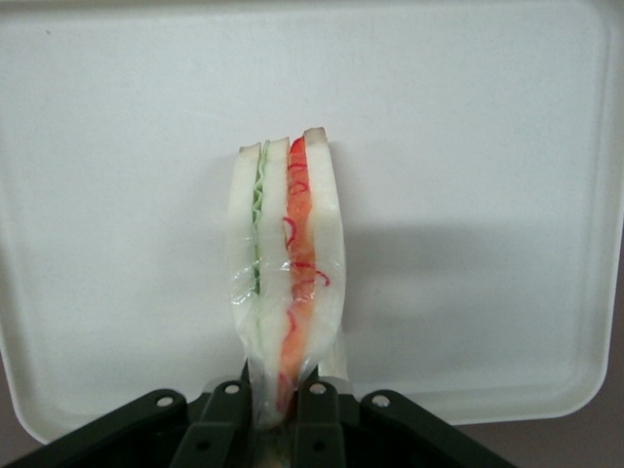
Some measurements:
From the lens, pixel (392, 422) is about 10.0 centimeters away.
Judging by eye, the sandwich at (287, 263) is 14.0 centimeters from the camera.
The cream tray at (468, 146) lies at roughly 22.3 centimeters from the camera.
As for pixel (328, 168) and pixel (93, 201), the farther away is pixel (93, 201).
